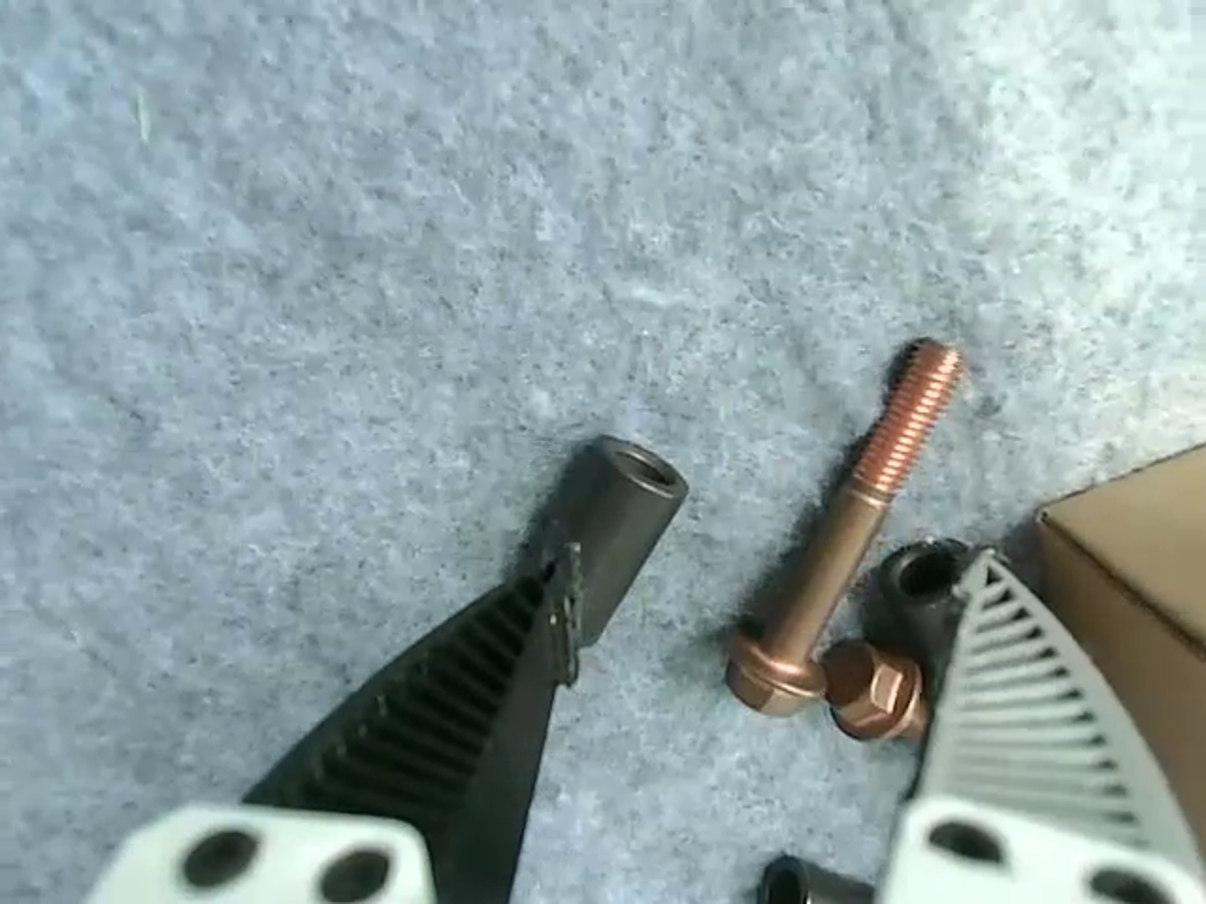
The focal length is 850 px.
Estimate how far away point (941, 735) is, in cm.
8.8
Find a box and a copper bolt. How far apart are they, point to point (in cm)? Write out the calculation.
Box: at (1124, 541), depth ≈ 15.0 cm
Copper bolt: at (777, 677), depth ≈ 16.2 cm
Offset in the image plane ≈ 6.4 cm
Depth offset = 16.2 - 15.0 = 1.2 cm
Total distance = sqrt(offset in the image plane^2 + depth offset^2) = sqrt(6.4^2 + 1.2^2) = 6.5 cm
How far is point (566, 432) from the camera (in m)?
0.148
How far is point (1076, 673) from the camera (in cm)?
9.5
